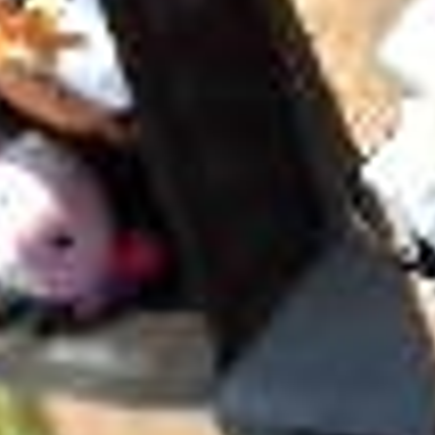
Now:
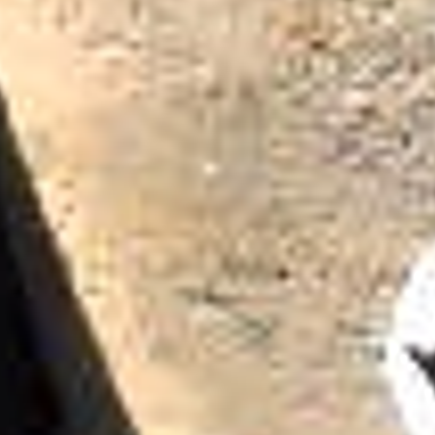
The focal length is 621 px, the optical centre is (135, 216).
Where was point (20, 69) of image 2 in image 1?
out of view
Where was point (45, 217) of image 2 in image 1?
[317, 69]
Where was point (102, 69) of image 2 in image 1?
out of view
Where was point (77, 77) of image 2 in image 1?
out of view
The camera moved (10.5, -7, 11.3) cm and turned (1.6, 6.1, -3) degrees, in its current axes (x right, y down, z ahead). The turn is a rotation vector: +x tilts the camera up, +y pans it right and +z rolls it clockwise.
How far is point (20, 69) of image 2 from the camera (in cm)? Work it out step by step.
Match in image 1: out of view, so can't triangulate
Depth by eye ≈ 22.5 cm
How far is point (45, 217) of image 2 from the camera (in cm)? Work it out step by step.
Match in image 1: (317, 69)
Lens distortion: too large to triangulate
Depth by eye ≈ 23.8 cm
